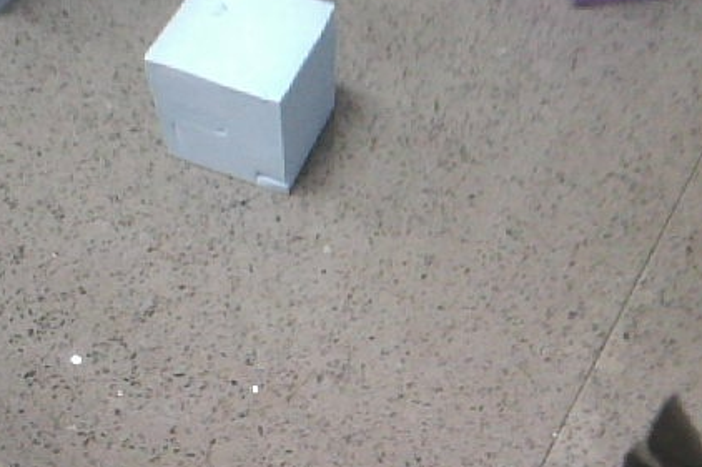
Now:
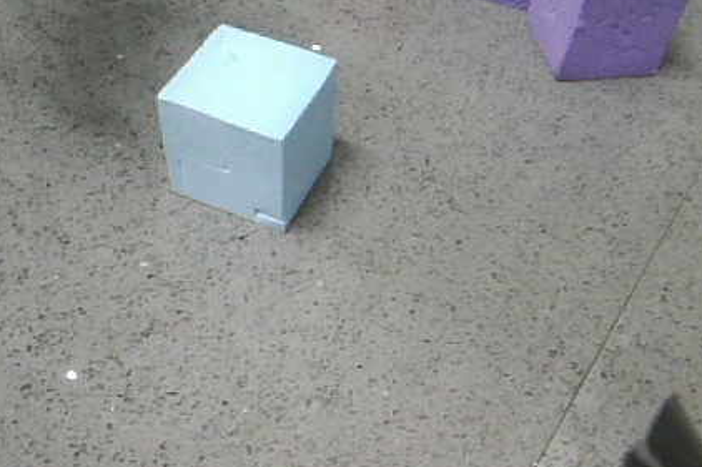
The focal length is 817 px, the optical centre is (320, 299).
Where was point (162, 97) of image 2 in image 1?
[149, 58]
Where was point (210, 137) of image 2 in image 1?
[203, 100]
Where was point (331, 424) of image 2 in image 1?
[344, 401]
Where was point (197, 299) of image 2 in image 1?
[200, 273]
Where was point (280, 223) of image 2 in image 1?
[283, 186]
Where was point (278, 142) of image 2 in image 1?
[275, 103]
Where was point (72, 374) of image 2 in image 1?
[76, 359]
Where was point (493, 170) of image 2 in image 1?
[506, 113]
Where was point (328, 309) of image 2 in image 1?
[337, 278]
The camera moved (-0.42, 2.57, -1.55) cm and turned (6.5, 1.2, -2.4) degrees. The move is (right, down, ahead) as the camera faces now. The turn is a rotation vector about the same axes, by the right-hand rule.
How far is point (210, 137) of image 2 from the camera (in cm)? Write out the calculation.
Match in image 1: (203, 100)
Lens distortion: small
Corrected for the turn = (203, 100) rotated by (-6.5, -1.2, 2.4) degrees = (195, 191)
Disparity in y = 191 − 137 = 54 px
Pixels from centre = 191 − 299 = -108 px
Depth = (focal length × move down − pixels from centre × move ahead) ÷ disparity = (817 × 2.57 − (-108) × (-1.55)) ÷ 54 = (2099.69 − 167.4) ÷ 54 = 1932.29 ÷ 54 = 35.8 cm
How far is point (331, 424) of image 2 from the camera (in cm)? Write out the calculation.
Match in image 1: (344, 401)
Lens distortion: small
Corrected for the turn = (344, 401) rotated by (-6.5, -1.2, 2.4) degrees = (321, 497)
Disparity in y = 497 − 424 = 73 px
Pixels from centre = 497 − 299 = 198 px
Depth = (focal length × move down − pixels from centre × move ahead) ÷ disparity = (817 × 2.57 − 198 × (-1.55)) ÷ 73 = (2099.69 − (-306.9)) ÷ 73 = 2406.59 ÷ 73 = 33.0 cm
